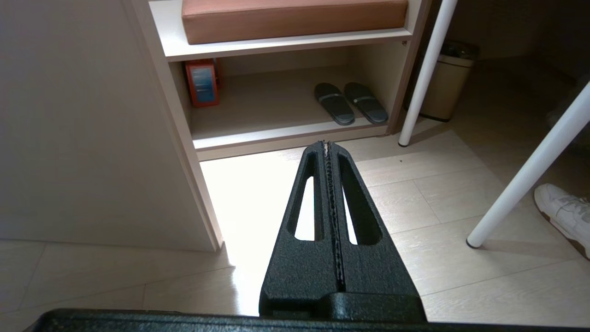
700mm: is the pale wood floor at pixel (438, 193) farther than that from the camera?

Yes.

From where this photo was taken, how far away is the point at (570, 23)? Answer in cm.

150.2cm.

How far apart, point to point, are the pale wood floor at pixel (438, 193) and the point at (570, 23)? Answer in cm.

132.2cm.

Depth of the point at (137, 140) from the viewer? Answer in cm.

57.1cm.

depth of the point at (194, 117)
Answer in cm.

122.2cm.

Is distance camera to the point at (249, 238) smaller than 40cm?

No.

